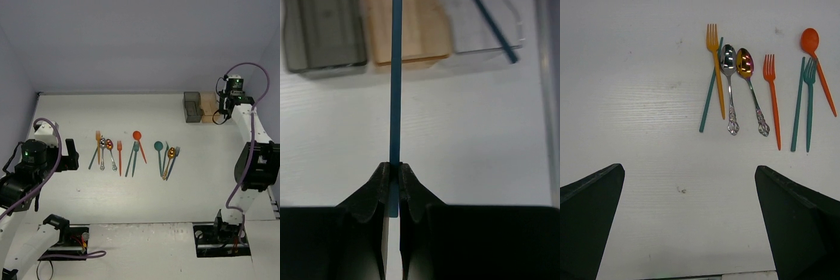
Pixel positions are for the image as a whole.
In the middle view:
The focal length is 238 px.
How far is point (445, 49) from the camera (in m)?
0.24
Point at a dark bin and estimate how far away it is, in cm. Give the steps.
Location: (324, 34)
Endpoints: (281, 33), (363, 24)
Size in the image = sqrt((363 - 281)^2 + (33 - 24)^2) = 82 px
Actual size ≈ 9.7 cm
Depth = focal length * actual size / size in the image = 238 * 9.7 / 82 = 28.2 cm
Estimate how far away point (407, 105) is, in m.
0.30
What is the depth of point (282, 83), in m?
0.28
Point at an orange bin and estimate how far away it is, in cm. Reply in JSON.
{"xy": [423, 27], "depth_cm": 29.8}
